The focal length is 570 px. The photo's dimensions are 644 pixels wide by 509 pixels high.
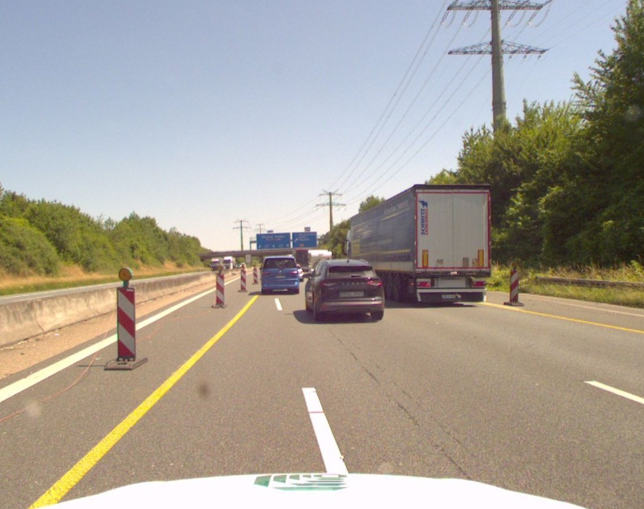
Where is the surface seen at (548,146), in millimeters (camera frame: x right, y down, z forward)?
(15597, -7375, 40751)

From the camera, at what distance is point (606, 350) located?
956cm

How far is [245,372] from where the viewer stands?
797cm

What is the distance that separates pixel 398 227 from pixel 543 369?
45.0 feet

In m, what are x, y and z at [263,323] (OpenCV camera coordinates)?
(-1.51, 1.71, 14.17)

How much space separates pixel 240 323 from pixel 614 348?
8.36 m

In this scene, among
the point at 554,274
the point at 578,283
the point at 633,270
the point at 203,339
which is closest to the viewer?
the point at 203,339

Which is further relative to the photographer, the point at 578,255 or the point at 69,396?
the point at 578,255

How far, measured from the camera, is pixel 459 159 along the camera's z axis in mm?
58932

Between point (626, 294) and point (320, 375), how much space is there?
15.8m

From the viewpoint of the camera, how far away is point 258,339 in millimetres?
11265

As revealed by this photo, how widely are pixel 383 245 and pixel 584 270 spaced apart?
34.2 ft

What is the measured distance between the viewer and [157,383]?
7149mm

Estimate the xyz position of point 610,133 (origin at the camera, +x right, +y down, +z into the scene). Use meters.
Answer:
(15.02, -6.26, 30.90)

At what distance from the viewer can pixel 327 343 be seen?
10.7m

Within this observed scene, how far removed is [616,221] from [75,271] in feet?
229

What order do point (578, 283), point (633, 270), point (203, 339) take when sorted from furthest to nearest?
point (578, 283), point (633, 270), point (203, 339)

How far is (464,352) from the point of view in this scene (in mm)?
9479

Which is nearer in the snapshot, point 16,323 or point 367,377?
point 367,377

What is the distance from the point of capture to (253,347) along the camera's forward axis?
1020cm

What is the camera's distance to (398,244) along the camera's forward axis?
21.3 metres

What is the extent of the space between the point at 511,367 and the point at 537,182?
32.3m
